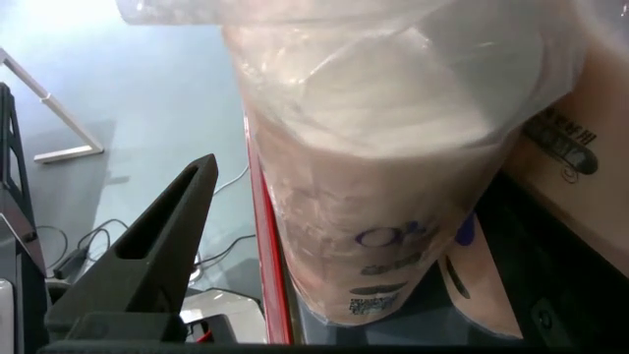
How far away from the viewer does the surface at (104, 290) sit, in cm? Around 6.8 cm.
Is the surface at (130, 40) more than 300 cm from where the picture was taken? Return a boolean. False
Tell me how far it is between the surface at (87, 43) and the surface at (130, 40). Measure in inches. Around 12.5 in.
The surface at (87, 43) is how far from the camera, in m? Around 2.091 m.
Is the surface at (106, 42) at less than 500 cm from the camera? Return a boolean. True
